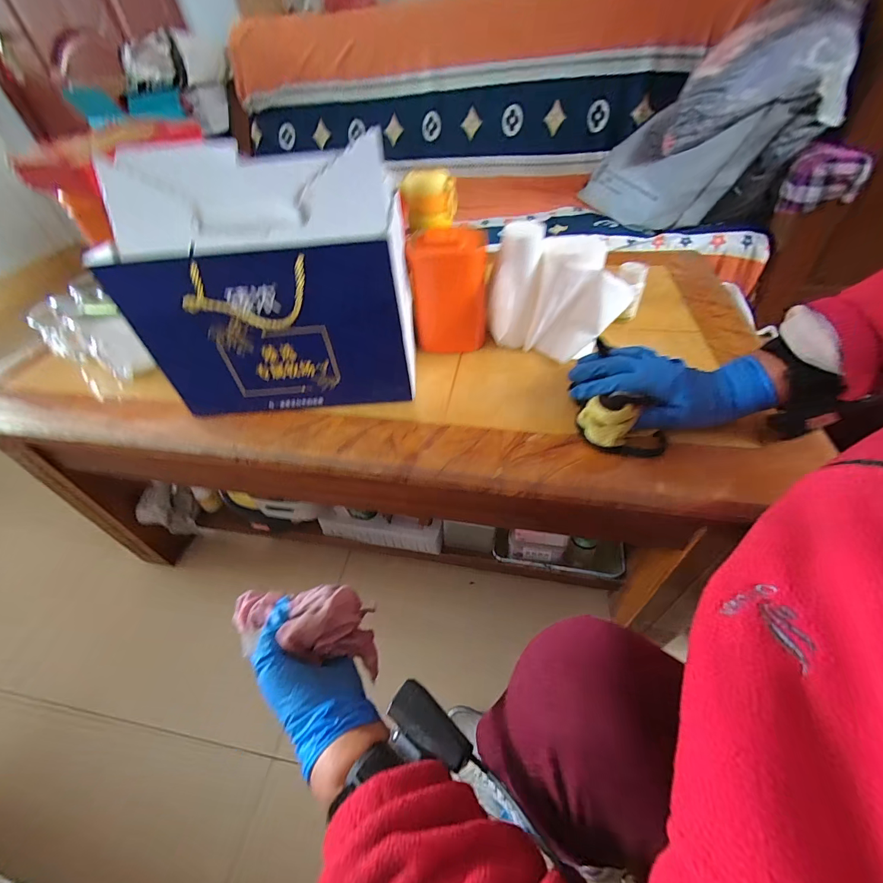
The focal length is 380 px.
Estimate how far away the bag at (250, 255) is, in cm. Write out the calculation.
Endpoints: (86, 265), (407, 265)
Physical size ≈ 36.9 cm
Size in pixels = 407 − 86 = 321 px
Distance from the camera = focal length × physical size ÷ size in pixels = 380 × 36.9 ÷ 321 = 43.7 cm
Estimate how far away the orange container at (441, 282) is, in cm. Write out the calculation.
Endpoints: (443, 227), (459, 353)
Physical size ≈ 18.2 cm
Size in pixels = √((459 − 443)² + (353 − 227)²) = 127 px
Distance from the camera = focal length × physical size ÷ size in pixels = 380 × 18.2 ÷ 127 = 54.5 cm
